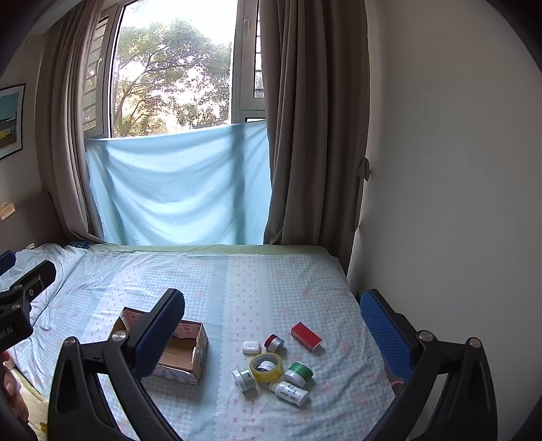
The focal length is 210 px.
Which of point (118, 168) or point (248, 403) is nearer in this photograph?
point (248, 403)

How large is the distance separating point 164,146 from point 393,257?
1.307 metres

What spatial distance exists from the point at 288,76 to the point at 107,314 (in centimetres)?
126.3

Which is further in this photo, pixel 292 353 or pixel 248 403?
pixel 292 353

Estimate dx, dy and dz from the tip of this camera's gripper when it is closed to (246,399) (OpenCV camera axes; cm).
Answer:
(-7.3, 42.9, 31.0)

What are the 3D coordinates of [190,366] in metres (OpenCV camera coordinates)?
(-0.255, 0.419, 0.514)

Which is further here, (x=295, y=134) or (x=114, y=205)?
(x=114, y=205)

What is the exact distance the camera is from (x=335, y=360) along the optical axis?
0.542 metres

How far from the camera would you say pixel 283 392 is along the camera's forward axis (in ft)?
1.419

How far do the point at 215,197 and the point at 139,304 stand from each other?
737 millimetres

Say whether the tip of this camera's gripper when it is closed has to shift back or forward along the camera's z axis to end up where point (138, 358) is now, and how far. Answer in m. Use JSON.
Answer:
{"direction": "back", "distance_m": 0.071}

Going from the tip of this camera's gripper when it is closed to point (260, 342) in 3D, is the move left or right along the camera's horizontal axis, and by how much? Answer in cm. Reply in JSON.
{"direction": "left", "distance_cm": 3.9}

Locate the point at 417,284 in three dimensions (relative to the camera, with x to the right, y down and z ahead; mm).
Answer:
(518, 185, 587)

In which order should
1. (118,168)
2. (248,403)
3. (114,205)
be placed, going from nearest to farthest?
(248,403), (118,168), (114,205)

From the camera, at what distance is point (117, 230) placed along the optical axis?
124.8 centimetres

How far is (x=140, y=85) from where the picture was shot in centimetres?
84.2

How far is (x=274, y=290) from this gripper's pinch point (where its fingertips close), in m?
0.726

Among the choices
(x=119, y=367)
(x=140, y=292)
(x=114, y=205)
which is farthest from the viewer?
(x=114, y=205)

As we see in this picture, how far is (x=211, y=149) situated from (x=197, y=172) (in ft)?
0.505

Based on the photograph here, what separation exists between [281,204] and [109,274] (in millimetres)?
978

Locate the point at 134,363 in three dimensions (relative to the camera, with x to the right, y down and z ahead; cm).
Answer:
(-5.4, 5.2, 5.6)

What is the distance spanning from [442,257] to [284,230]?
2.525 ft

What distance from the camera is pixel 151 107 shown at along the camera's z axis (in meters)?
0.928

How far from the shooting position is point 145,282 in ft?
2.679

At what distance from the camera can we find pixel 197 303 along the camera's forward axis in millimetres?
753

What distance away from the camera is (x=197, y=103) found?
3.172ft

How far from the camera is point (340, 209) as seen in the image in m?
1.058
